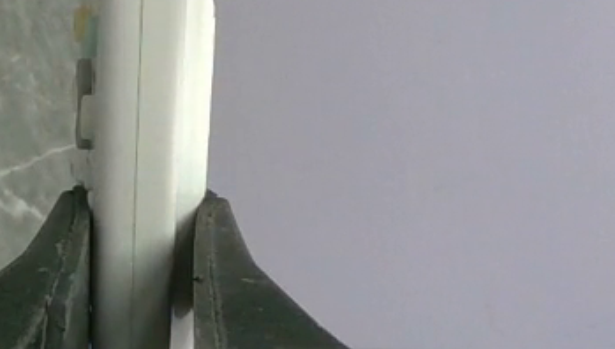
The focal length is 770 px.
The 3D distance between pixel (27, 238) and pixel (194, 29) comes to 44 cm.
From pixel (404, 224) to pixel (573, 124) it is 18 cm.
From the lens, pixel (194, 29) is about 12 cm away.
